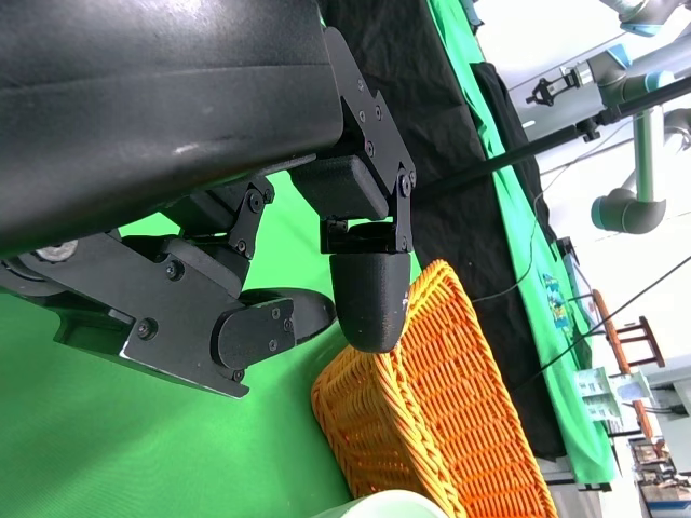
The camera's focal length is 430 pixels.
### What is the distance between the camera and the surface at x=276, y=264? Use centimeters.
The surface at x=276, y=264 sits about 31.1 centimeters away.

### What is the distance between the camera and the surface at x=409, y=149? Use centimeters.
The surface at x=409, y=149 sits about 83.2 centimeters away.

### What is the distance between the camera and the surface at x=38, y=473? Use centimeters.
The surface at x=38, y=473 sits about 15.7 centimeters away.

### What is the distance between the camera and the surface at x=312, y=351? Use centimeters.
The surface at x=312, y=351 sits about 31.3 centimeters away.

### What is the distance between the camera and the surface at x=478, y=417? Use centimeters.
The surface at x=478, y=417 sits about 40.4 centimeters away.

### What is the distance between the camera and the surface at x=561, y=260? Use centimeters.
The surface at x=561, y=260 sits about 142.2 centimeters away.

